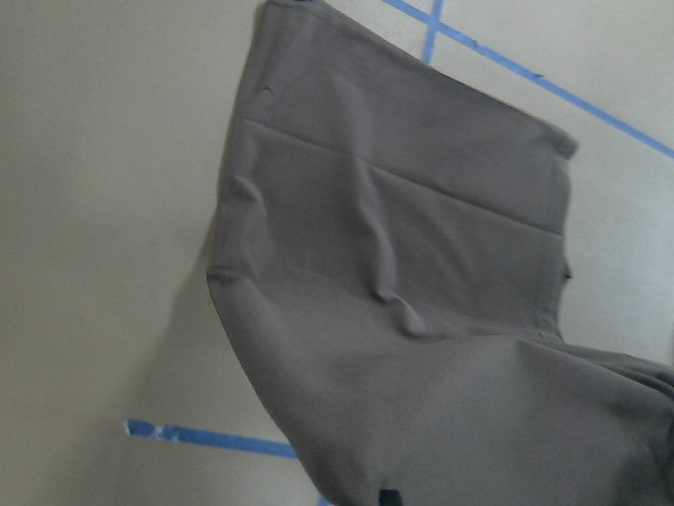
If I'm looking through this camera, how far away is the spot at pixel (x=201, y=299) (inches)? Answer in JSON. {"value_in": 14.1}
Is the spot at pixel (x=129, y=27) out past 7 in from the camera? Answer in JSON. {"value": true}
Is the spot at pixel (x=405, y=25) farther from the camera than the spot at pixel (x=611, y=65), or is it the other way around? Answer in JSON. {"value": "spot at pixel (x=611, y=65)"}
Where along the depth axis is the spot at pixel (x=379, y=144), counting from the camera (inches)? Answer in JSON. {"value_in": 16.7}
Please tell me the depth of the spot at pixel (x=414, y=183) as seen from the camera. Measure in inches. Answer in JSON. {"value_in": 17.1}
